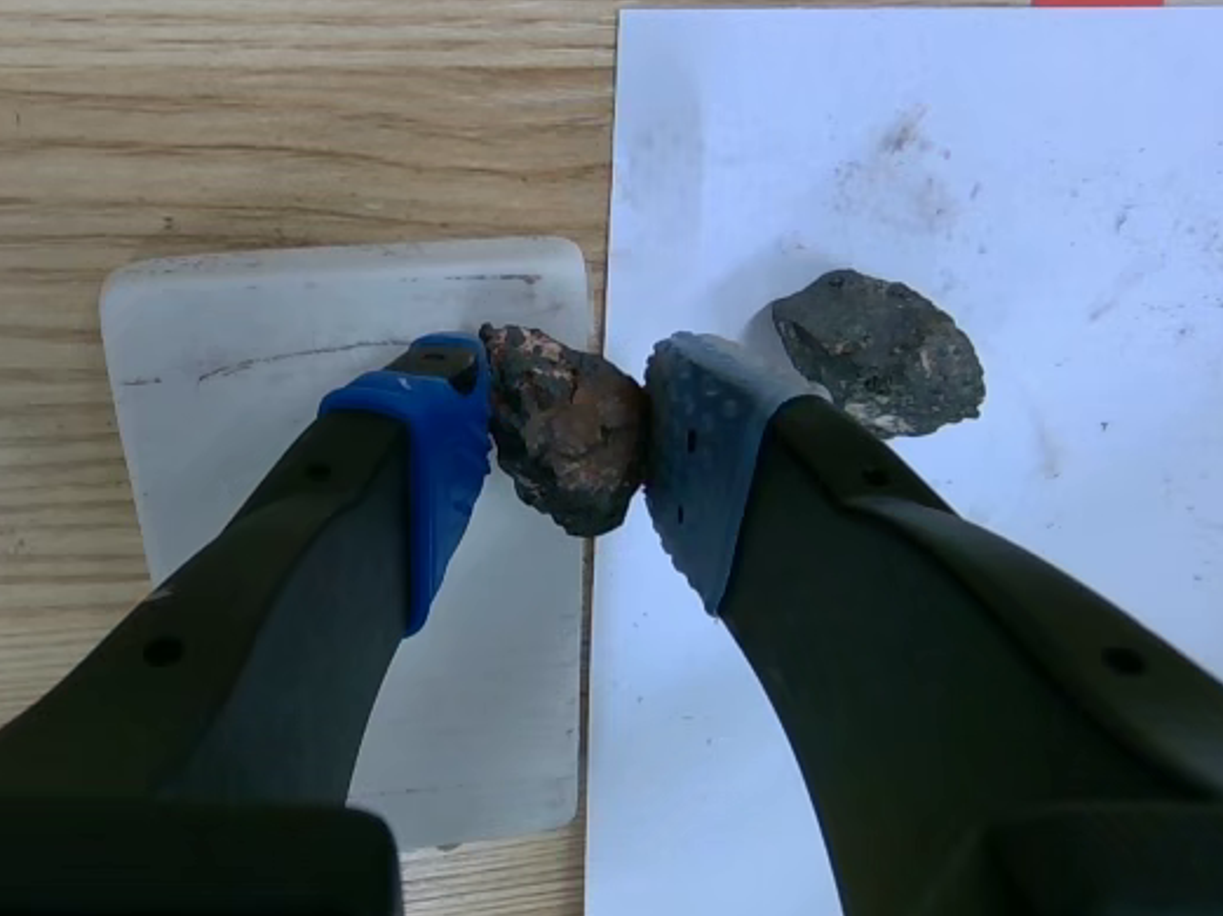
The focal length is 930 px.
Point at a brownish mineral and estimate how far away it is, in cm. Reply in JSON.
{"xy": [564, 428], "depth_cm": 12.8}
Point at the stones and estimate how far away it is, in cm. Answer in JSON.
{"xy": [879, 351], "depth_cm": 12.3}
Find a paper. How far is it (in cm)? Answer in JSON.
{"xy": [998, 111], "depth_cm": 13.1}
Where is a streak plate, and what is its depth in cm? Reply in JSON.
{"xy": [273, 393], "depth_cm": 11.8}
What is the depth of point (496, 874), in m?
0.179
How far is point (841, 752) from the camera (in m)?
0.095
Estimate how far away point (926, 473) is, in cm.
15.4
